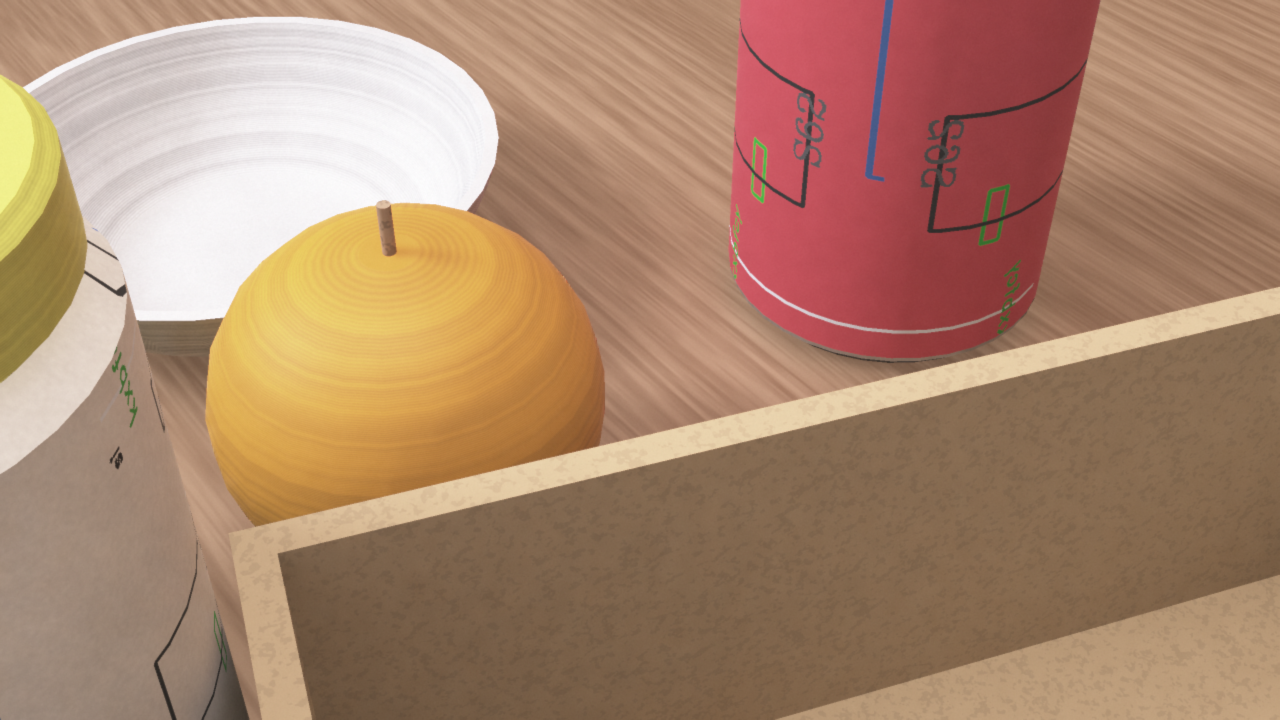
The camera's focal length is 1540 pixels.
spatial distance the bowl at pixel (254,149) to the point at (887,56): 182 millimeters
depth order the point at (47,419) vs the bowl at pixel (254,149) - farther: the bowl at pixel (254,149)
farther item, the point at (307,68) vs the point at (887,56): the point at (307,68)
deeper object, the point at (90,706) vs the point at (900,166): the point at (900,166)
